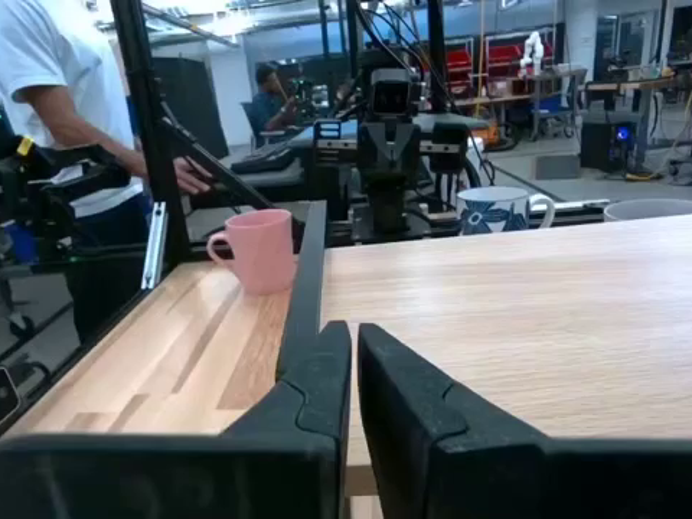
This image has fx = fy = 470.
> farther from camera: the spot at x=180, y=340 than the spot at x=9, y=453?
Yes
> how far is the spot at x=9, y=453 from the spot at x=72, y=195 in real life
About 36.5 inches, straight-line.
> The spot at x=186, y=338 vs the spot at x=193, y=410: is the first one farther from the camera?
Yes
> Which is further off, the spot at x=411, y=113 or the spot at x=72, y=195?
The farther one is the spot at x=72, y=195.
> i need the depth for the spot at x=150, y=126
Its depth is about 28.7 inches.
